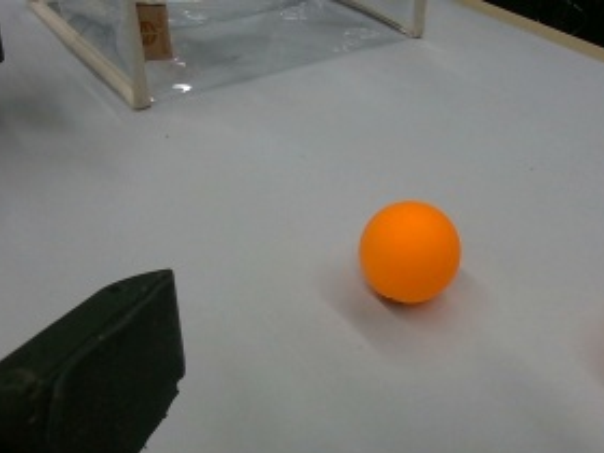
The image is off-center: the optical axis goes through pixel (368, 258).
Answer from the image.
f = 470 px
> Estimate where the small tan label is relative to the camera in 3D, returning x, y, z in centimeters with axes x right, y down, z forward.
-12.1, -13.3, 26.3
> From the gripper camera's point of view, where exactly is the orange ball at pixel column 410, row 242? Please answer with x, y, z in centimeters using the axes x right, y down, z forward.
1.5, -0.6, 17.0
